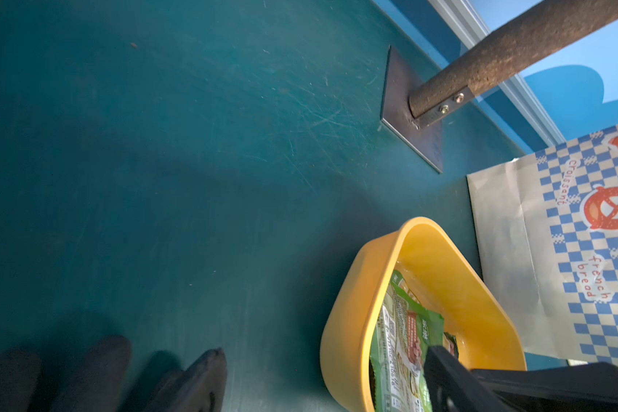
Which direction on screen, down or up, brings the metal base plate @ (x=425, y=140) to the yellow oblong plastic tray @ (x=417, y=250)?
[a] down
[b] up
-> a
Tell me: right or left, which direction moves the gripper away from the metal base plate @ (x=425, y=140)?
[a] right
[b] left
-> b
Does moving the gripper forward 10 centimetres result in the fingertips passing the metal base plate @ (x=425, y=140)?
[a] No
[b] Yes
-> a
